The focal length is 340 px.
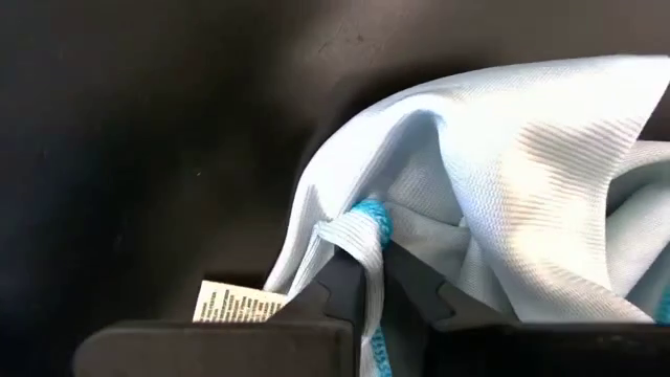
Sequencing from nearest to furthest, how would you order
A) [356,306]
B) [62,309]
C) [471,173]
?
[356,306]
[471,173]
[62,309]

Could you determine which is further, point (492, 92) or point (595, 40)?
point (595, 40)

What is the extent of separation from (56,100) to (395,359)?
107mm

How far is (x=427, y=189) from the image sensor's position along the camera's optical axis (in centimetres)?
10.8

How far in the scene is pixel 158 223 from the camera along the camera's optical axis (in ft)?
0.35

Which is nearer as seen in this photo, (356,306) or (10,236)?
(356,306)

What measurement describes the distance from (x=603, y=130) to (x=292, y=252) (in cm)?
9.0

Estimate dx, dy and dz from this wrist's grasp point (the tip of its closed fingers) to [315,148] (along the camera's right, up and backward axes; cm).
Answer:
(-1.7, 3.3, -0.2)

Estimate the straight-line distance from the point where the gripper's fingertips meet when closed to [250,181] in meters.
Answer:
0.04

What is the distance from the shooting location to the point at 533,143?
3.28 inches

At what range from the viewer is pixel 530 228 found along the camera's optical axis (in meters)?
0.09

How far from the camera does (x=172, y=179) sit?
103 millimetres

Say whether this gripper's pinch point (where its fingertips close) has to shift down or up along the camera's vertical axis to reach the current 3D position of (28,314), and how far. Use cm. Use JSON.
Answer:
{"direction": "down", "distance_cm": 2.1}

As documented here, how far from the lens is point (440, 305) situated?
6.3 cm

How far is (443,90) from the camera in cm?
8.9

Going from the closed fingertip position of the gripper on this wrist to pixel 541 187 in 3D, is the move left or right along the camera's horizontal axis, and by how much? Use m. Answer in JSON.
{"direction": "right", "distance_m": 0.042}

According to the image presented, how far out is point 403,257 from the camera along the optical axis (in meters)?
0.09

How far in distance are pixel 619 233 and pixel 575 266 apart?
1.55 inches

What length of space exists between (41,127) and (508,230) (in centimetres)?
12.4

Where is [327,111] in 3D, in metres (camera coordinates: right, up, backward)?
(-0.003, 0.025, -0.107)

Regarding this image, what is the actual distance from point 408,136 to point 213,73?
58 millimetres

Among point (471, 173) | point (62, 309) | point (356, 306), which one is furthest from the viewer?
point (62, 309)

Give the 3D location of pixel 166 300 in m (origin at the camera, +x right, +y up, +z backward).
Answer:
(-0.060, -0.038, -0.119)

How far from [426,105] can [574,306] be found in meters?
0.06

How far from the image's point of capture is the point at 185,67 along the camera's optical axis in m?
0.09

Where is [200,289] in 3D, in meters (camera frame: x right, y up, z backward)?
(-0.049, -0.035, -0.121)

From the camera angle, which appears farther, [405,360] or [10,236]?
[10,236]
